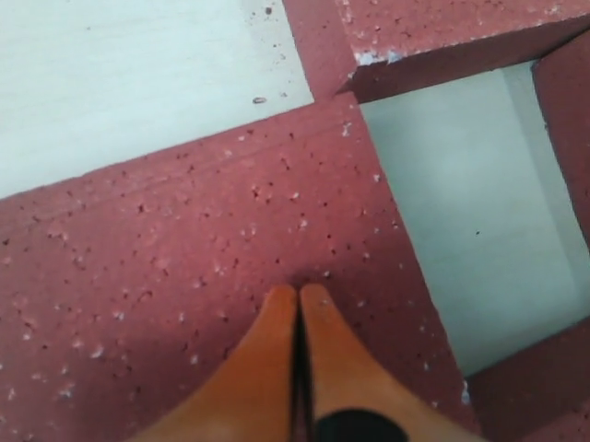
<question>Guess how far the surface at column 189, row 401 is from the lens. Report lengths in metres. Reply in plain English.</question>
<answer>The surface at column 189, row 401 appears at a camera distance of 0.069 metres.</answer>
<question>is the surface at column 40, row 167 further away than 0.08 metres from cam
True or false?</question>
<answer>True</answer>
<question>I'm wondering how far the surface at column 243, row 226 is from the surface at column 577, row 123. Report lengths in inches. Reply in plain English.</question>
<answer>The straight-line distance between the surface at column 577, row 123 and the surface at column 243, row 226 is 6.5 inches.</answer>
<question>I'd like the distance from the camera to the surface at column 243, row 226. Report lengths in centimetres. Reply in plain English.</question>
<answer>The surface at column 243, row 226 has a depth from the camera of 13.0 centimetres.</answer>
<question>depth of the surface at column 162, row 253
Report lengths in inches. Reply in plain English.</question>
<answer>Relative to the camera, the surface at column 162, row 253 sits at a depth of 4.9 inches.</answer>
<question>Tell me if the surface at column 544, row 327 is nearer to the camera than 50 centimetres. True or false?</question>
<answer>True</answer>
